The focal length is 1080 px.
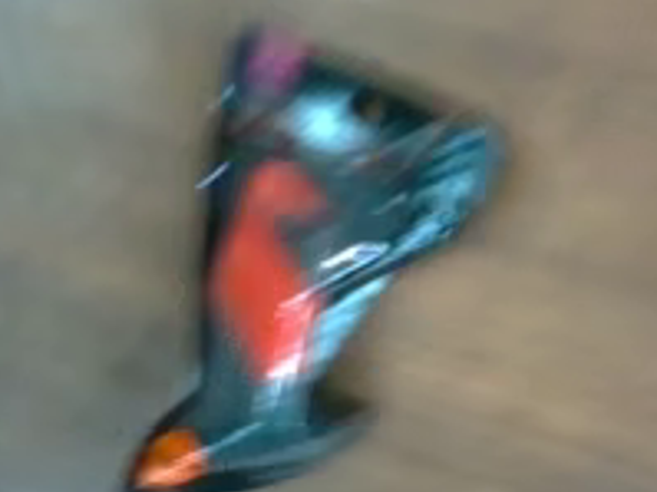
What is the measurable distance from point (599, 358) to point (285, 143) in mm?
113

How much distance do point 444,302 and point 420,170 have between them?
1.64 inches

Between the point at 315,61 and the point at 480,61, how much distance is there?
0.158 feet

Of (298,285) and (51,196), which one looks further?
(51,196)

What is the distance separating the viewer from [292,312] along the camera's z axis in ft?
1.010

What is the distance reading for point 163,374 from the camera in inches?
13.41

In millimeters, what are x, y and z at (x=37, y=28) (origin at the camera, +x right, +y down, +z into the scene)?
(-93, -69, 337)

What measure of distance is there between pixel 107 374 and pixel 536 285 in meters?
0.136

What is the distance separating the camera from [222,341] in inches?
12.41

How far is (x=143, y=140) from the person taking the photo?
33.7 centimetres

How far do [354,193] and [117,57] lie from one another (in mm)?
88

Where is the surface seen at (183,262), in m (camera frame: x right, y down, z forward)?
(-0.047, 0.005, 0.338)

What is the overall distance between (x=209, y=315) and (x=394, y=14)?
0.343 ft

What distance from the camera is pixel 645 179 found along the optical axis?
1.080ft

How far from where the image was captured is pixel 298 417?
0.311 metres

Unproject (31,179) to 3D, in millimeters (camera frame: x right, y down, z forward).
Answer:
(-96, -21, 340)

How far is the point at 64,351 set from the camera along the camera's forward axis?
0.342 metres

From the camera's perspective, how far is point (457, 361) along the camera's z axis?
0.335 m

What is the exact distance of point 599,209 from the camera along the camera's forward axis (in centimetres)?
33.0
